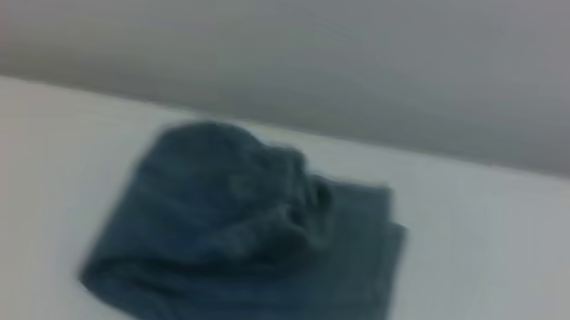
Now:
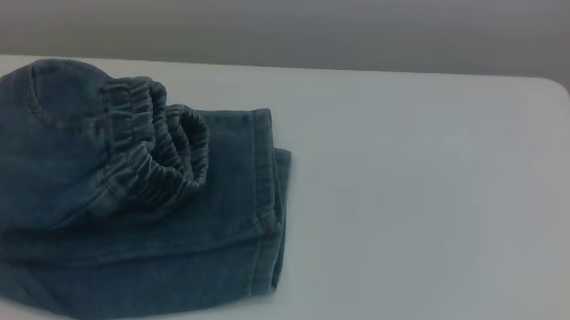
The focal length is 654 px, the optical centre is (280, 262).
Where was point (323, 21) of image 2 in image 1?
[453, 115]
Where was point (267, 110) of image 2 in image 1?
[392, 190]
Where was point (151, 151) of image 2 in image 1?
[285, 211]
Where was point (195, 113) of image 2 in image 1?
[329, 184]
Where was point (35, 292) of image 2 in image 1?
[165, 317]
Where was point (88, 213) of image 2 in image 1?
[223, 256]
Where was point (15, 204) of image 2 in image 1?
[163, 238]
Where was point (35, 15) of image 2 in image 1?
[196, 78]
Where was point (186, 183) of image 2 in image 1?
[310, 244]
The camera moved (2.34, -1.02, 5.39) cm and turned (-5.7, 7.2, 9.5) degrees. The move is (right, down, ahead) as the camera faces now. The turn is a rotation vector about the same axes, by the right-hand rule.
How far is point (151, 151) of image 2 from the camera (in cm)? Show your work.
In image 1: (285, 211)
Lens distortion: small
Without the rotation = (285, 211) rotated by (5.7, -7.2, -9.5) degrees = (188, 151)
Parallax in x = 188 - 151 = 37 px
Pixels from centre = 188 - 280 = -92 px
Depth = (focal length * move right - pixels from centre * move ahead) / parallax = (654 * 2.34 - (-92) * 5.39) / 37 = (1530.36 - (-495.88)) / 37 = 2026.24 / 37 = 54.8 cm
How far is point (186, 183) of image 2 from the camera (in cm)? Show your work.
In image 1: (310, 244)
Lens distortion: small
Without the rotation = (310, 244) rotated by (5.7, -7.2, -9.5) degrees = (219, 181)
Parallax in x = 219 - 186 = 33 px
Pixels from centre = 219 - 280 = -61 px
Depth = (focal length * move right - pixels from centre * move ahead) / parallax = (654 * 2.34 - (-61) * 5.39) / 33 = (1530.36 - (-328.79)) / 33 = 1859.15 / 33 = 56.3 cm
